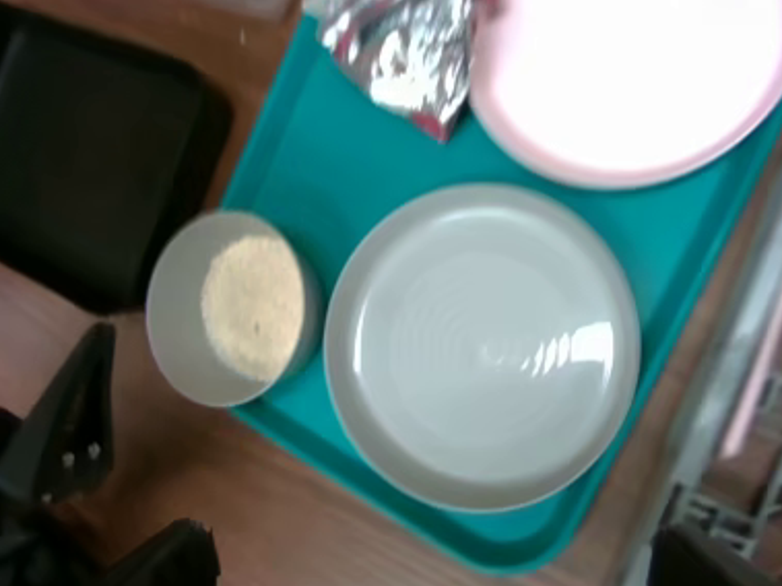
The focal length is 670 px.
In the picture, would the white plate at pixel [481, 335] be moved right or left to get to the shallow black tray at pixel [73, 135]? Left
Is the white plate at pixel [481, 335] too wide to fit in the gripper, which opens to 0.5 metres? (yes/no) No
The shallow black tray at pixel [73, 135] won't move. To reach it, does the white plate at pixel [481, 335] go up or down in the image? Up
